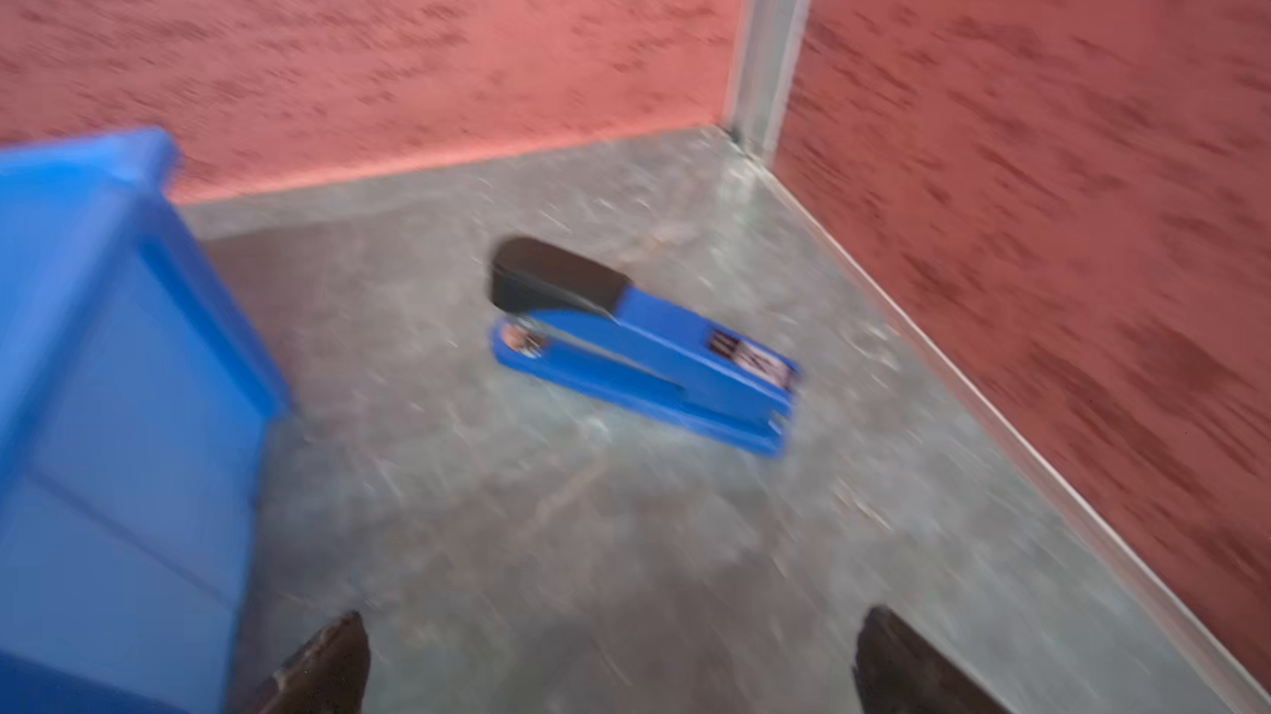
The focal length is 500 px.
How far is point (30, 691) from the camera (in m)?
0.098
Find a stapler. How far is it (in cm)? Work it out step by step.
Pixel: (586, 331)
Edges: (490, 291), (794, 402)
Size in the image = √((794 - 490)² + (402 - 291)²) = 324 px
Physical size ≈ 13.8 cm
Depth = focal length · physical size / size in the image = 500 · 13.8 / 324 = 21.3 cm
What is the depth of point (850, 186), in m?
0.380
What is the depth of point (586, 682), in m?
0.170
